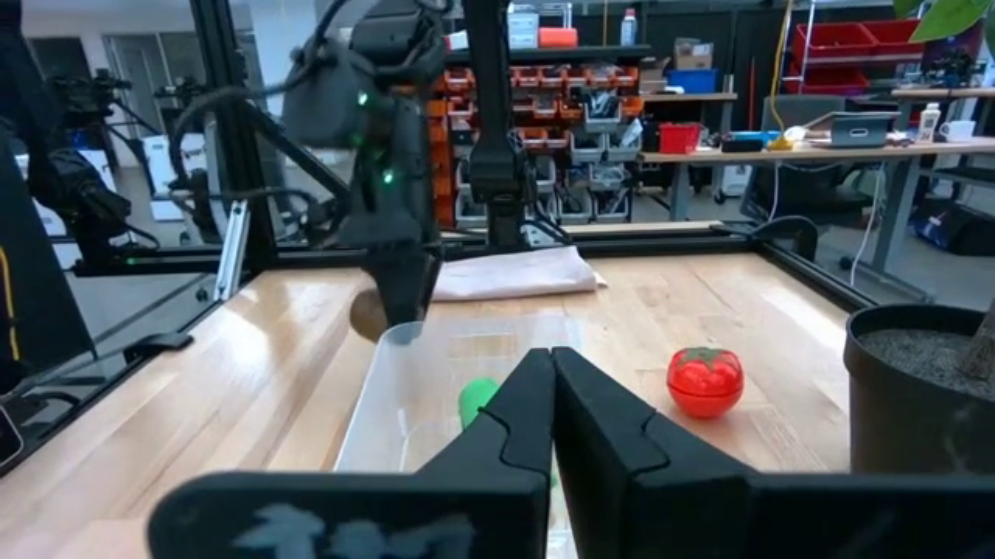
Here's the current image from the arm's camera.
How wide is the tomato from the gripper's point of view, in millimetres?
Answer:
Looks like 52 mm.
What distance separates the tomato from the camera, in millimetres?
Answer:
Its depth is about 361 mm.
